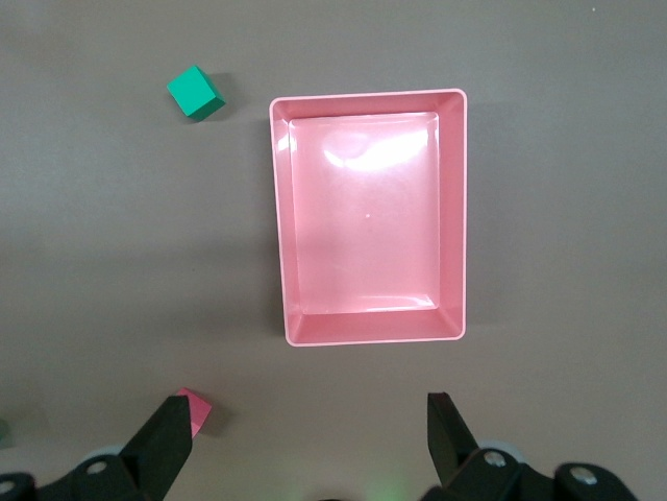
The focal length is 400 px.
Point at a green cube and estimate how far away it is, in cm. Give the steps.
Pixel: (193, 89)
Edges: (180, 105), (212, 82)
Size in the image = sqrt((212 - 180)**2 + (105 - 82)**2) = 39 px
Physical size ~ 5.4 cm
Depth = focal length * physical size / size in the image = 400 * 5.4 / 39 = 55.4 cm
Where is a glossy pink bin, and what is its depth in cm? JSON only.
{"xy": [369, 166], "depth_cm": 60.1}
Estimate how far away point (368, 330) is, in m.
0.579
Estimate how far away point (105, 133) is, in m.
0.598
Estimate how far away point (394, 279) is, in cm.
63.2
